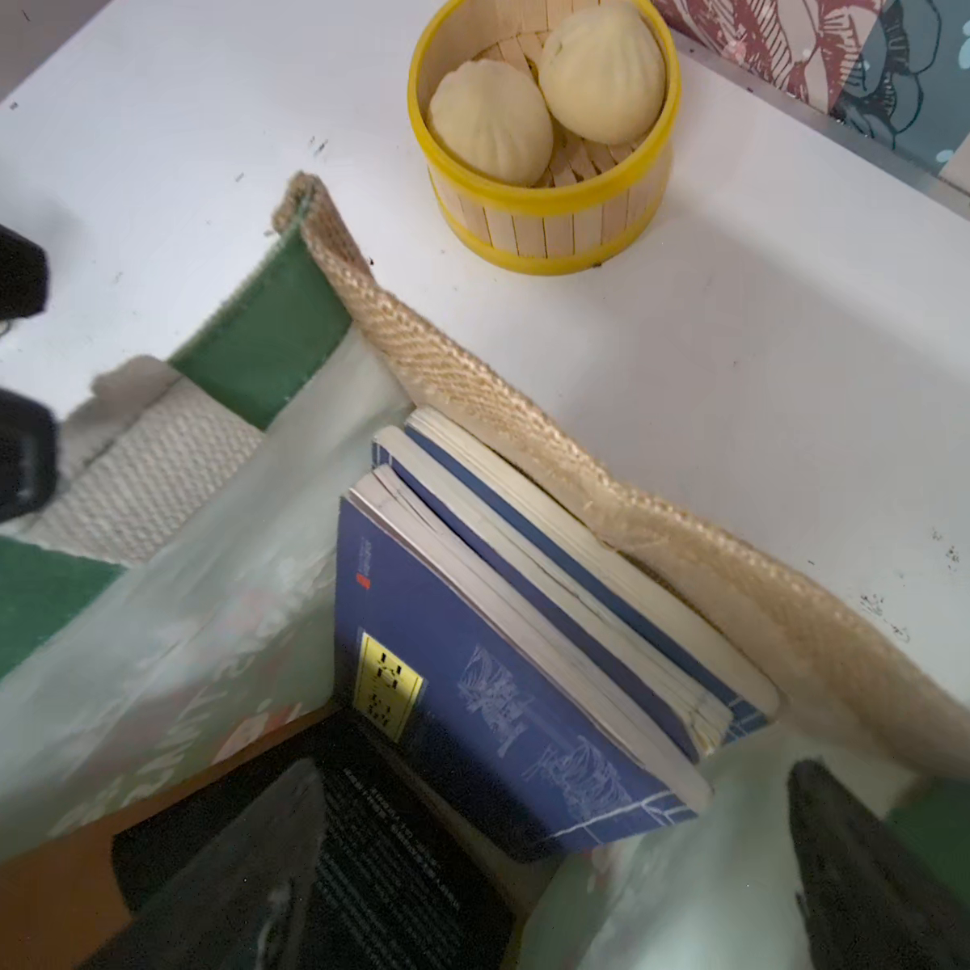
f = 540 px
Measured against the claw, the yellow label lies left.
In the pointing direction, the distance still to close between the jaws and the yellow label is 0.113 meters.
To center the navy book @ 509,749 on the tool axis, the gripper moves 0.019 meters left and 0.087 meters down.
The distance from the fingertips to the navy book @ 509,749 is 0.117 meters.
